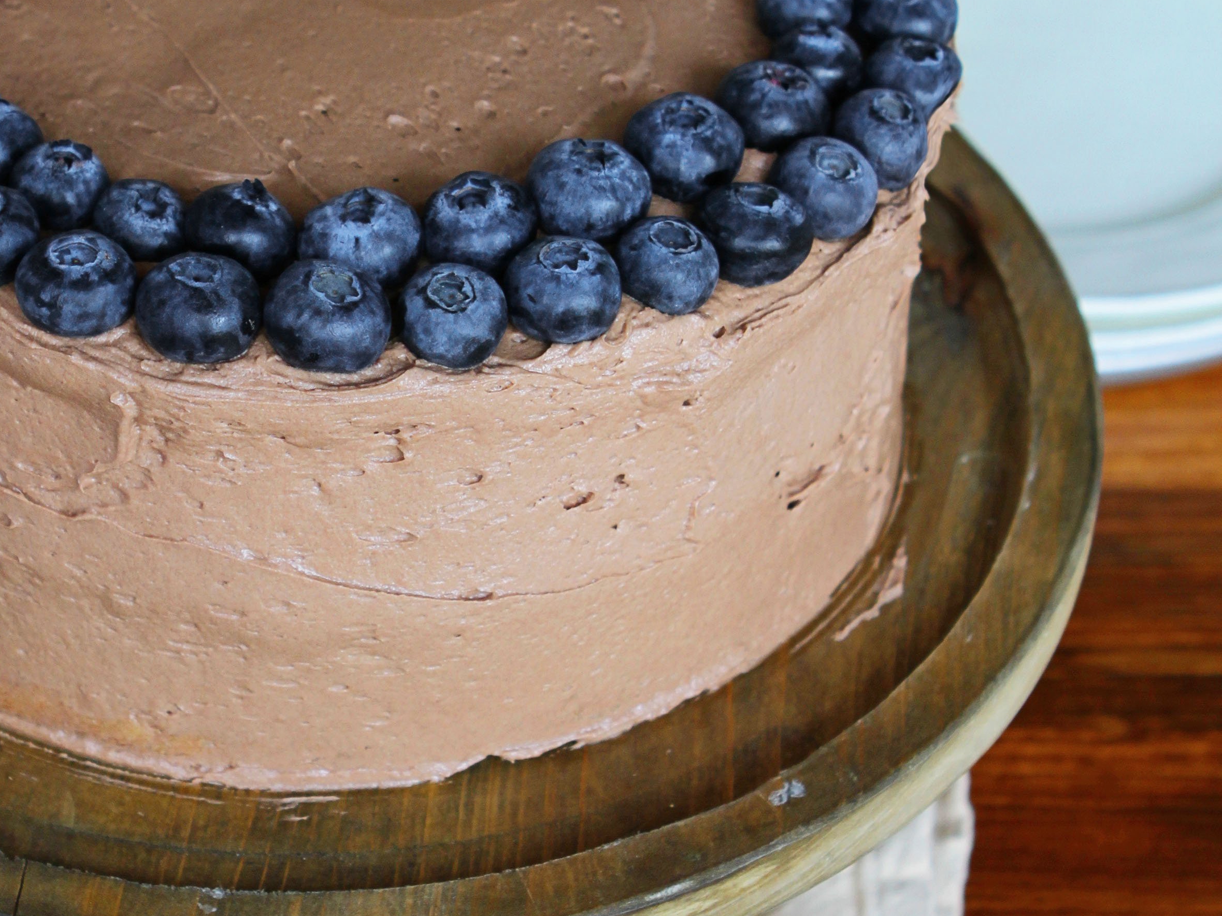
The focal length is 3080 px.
Operator: Estimate depth: the blueberry at x=685, y=146. A rough figure will do.
Robot: Around 45 cm
Operator: What distance is there between the blueberry at x=685, y=146 and the wooden cake stand at x=307, y=886? A rough figure will do.
Robot: Around 12 cm
Operator: Estimate the camera's range to the surface at x=354, y=756. A rough figure will do.
Robot: Around 46 cm
Operator: Guess how far the wooden cake stand is from the lens. A rough figure will do.
Robot: Around 45 cm
Operator: Guess how far the chocolate frosted cake is from the lens. A rough figure will do.
Robot: Around 45 cm
Operator: Let me know the depth of the surface at x=645, y=164. A rough figure will do.
Robot: Around 45 cm
Operator: What's the range from the camera to the surface at x=541, y=848? A rough figure will do.
Robot: Around 45 cm
